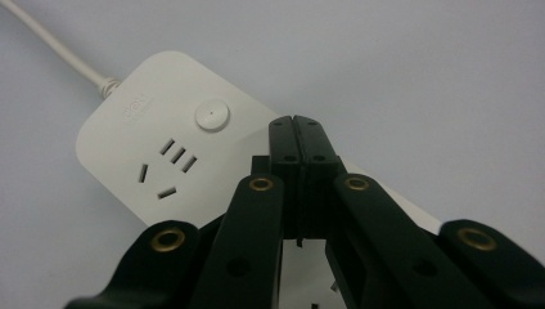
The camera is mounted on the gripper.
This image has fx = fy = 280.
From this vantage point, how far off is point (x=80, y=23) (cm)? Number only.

18.2

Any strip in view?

Yes

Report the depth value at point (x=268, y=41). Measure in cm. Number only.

16.8

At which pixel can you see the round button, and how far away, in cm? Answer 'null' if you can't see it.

(x=212, y=115), 11.7 cm

